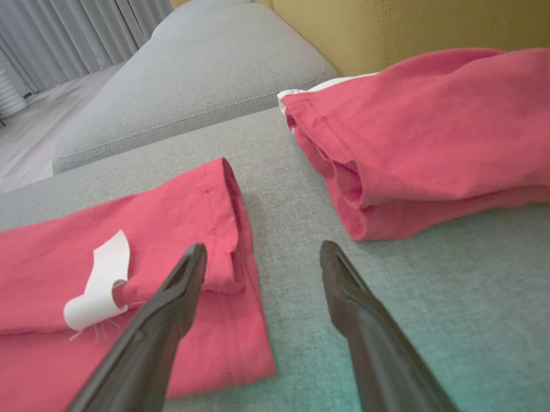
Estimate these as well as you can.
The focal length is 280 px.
**How far does pixel (291,148) sit from pixel (59,254)? Give it in cm.**
My estimate is 17.4 cm.

**Tell me how far it is between pixel (77,237) and pixel (220,170). Give it in cm.**
It's about 9.8 cm.

**Taking pixel (257,351) as the reference, how far behind it is pixel (340,220) in depth? Give it in cm.**
Just about 5.0 cm.

**I want to know how far pixel (291,148) is from the camera. Give it in cm.**
22.8 cm or so.

**Along the viewing direction, how far away is pixel (130,87)? Give it in cm.**
I'd estimate 56.1 cm.

